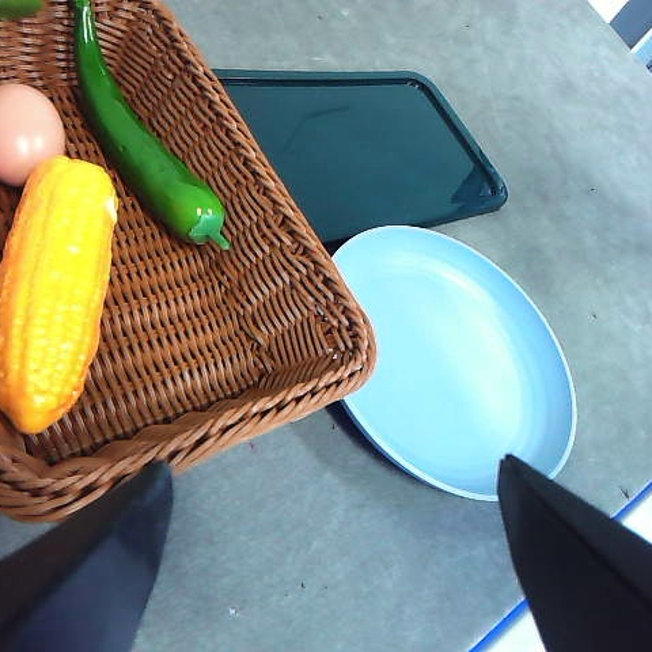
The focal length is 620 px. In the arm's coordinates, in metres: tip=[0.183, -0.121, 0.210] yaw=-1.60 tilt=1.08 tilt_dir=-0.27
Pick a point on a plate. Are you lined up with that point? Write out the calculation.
Plate: pixel (458, 361)
Spot straight below the gripper: below the picture
Error right in the picture ≈ 0.171 m
Error up in the picture ≈ 0.193 m
Picture right, in the arm's axes = (cos(yaw), sin(yaw)) = (cos(-1.60), sin(-1.60)) = (-0.029, -1.000)
Picture up, in the arm's axes = (-sin(yaw), cos(yaw)) = (1.000, -0.029)
Move = error right × picture right + error up × picture up = 0.171 × (-0.029, -1.000) + 0.193 × (1.000, -0.029) = (0.188, -0.177) m
New position = tip + move = (0.183, -0.121) + (0.188, -0.177) = (0.371, -0.298) m
Distance to move = √(0.188² + (-0.177)²) = 0.258 m
Lined up (within 0.02 m)? 0.258 ≥ 0.02, so no
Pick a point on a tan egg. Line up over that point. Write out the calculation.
Tan egg: pixel (19, 132)
Spot straight below the gripper: below the picture
Error right in the picture ≈ -0.118 m
Error up in the picture ≈ 0.215 m
Picture right, in the arm's axes = (cos(yaw), sin(yaw)) = (cos(-1.60), sin(-1.60)) = (-0.029, -1.000)
Picture up, in the arm's axes = (-sin(yaw), cos(yaw)) = (1.000, -0.029)
Move = error right × picture right + error up × picture up = -0.118 × (-0.029, -1.000) + 0.215 × (1.000, -0.029) = (0.218, 0.112) m
New position = tip + move = (0.183, -0.121) + (0.218, 0.112) = (0.401, -0.009) m
Distance to move = √(0.218² + 0.112²) = 0.245 m
Already lined up (within 0.02 m)? 0.245 ≥ 0.02, so no
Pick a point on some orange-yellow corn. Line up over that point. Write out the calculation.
Orange-yellow corn: pixel (49, 292)
Spot straight below the gripper: below the picture
Error right in the picture ≈ -0.081 m
Error up in the picture ≈ 0.124 m
Picture right, in the arm's axes = (cos(yaw), sin(yaw)) = (cos(-1.60), sin(-1.60)) = (-0.029, -1.000)
Picture up, in the arm's axes = (-sin(yaw), cos(yaw)) = (1.000, -0.029)
Move = error right × picture right + error up × picture up = -0.081 × (-0.029, -1.000) + 0.124 × (1.000, -0.029) = (0.126, 0.077) m
New position = tip + move = (0.183, -0.121) + (0.126, 0.077) = (0.309, -0.044) m
Distance to move = √(0.126² + 0.077²) = 0.148 m
Already lined up (within 0.02 m)? 0.148 ≥ 0.02, so no
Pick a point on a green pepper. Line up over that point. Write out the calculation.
Green pepper: pixel (144, 156)
Spot straight below the gripper: below the picture
Error right in the picture ≈ -0.060 m
Error up in the picture ≈ 0.240 m
Picture right, in the arm's axes = (cos(yaw), sin(yaw)) = (cos(-1.60), sin(-1.60)) = (-0.029, -1.000)
Picture up, in the arm's axes = (-sin(yaw), cos(yaw)) = (1.000, -0.029)
Move = error right × picture right + error up × picture up = -0.060 × (-0.029, -1.000) + 0.240 × (1.000, -0.029) = (0.242, 0.053) m
New position = tip + move = (0.183, -0.121) + (0.242, 0.053) = (0.425, -0.068) m
Distance to move = √(0.242² + 0.053²) = 0.248 m
Already lined up (within 0.02 m)? 0.248 ≥ 0.02, so no
